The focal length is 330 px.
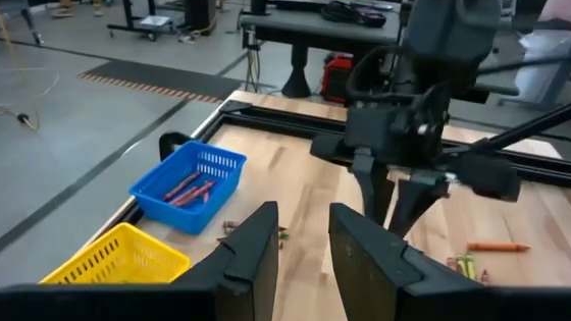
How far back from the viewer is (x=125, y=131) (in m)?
2.260

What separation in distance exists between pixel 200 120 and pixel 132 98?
2.336 feet

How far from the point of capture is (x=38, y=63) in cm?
317.2

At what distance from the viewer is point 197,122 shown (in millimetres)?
2427

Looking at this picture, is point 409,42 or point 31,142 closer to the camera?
point 409,42

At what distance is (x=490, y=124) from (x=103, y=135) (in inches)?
115.75

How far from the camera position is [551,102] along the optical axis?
2987mm

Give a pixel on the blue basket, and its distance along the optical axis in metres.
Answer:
(188, 188), 0.540 metres

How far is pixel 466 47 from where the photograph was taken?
0.792 feet

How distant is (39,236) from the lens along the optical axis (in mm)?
1465

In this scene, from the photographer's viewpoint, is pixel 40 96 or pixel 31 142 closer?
pixel 31 142

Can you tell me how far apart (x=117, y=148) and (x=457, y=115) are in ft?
8.568

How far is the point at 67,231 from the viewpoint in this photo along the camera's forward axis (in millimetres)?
1498

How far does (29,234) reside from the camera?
1.473m

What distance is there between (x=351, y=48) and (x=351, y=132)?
0.708 meters

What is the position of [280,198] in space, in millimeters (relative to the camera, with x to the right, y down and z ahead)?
(-8, 62, 545)

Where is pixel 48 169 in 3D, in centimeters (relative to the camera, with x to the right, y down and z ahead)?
(-138.4, 5.4, 186.7)

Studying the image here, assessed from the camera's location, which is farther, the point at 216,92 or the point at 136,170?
the point at 216,92
